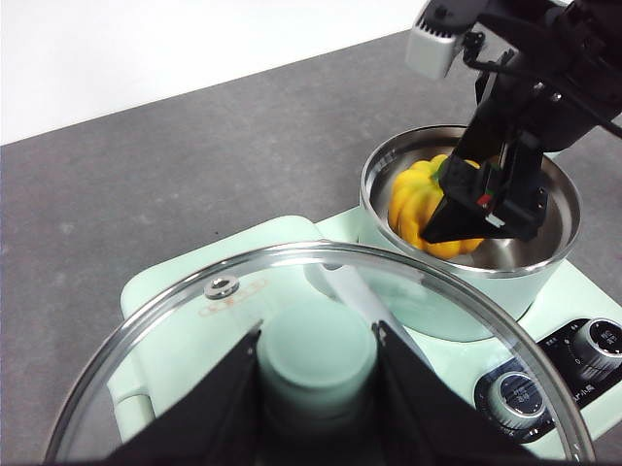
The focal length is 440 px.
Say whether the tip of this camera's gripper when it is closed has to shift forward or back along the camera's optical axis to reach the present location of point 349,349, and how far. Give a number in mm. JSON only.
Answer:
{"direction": "back", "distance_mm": 19}

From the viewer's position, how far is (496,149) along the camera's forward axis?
328 mm

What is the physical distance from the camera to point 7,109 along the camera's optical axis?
56.5 cm

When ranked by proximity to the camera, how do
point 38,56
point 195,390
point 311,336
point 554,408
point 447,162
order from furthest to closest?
1. point 38,56
2. point 447,162
3. point 554,408
4. point 311,336
5. point 195,390

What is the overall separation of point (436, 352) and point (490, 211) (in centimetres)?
11.3

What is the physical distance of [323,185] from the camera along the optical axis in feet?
1.762

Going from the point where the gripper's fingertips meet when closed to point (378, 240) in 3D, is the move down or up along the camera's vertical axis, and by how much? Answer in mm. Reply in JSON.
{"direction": "up", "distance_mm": 25}

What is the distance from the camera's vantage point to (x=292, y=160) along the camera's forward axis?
56.8cm

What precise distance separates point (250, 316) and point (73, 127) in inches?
22.27

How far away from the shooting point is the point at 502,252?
0.386 metres

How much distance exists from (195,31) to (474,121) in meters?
0.457

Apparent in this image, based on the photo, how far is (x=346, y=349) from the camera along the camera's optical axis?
0.104 meters

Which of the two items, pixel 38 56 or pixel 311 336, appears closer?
pixel 311 336

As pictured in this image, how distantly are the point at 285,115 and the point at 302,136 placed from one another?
2.23 inches

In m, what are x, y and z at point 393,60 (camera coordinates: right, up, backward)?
(0.124, 0.287, -0.734)

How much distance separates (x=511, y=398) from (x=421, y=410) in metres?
0.251

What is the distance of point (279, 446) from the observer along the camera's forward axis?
10.8cm

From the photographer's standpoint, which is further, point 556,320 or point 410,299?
point 556,320

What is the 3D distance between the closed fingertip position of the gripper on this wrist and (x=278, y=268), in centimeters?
7.4

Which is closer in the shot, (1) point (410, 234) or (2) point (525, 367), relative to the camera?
(2) point (525, 367)

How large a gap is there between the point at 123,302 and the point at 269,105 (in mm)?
409

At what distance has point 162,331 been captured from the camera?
16.5 centimetres

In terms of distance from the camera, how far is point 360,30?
29.89 inches

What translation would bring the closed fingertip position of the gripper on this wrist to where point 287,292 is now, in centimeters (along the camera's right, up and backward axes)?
(-1.4, 0.4, -6.6)

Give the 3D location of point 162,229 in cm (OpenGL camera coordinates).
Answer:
(-17.2, 0.4, -49.0)

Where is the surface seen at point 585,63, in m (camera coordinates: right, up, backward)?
(0.148, 0.094, -0.245)

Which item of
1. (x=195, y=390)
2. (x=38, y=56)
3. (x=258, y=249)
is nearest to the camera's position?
(x=195, y=390)
